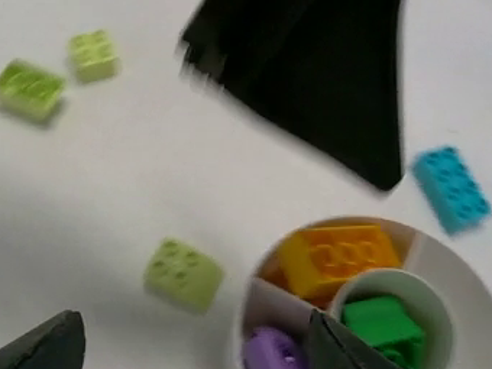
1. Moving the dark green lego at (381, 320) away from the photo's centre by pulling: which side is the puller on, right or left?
right
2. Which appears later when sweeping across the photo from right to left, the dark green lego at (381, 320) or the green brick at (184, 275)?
the green brick
